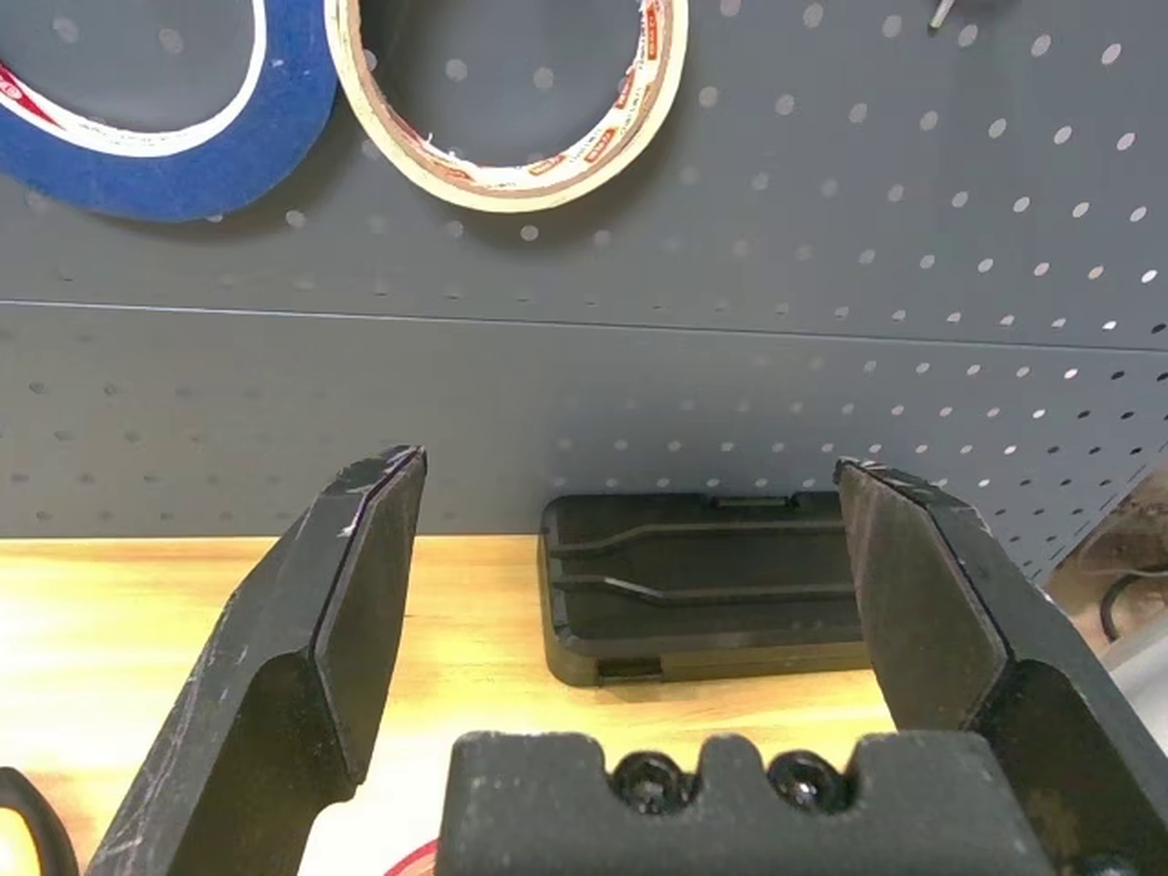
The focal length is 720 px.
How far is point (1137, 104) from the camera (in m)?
0.231
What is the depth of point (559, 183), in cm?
20.2
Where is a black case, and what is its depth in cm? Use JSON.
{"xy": [712, 581], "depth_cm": 30.1}
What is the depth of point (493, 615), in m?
0.314
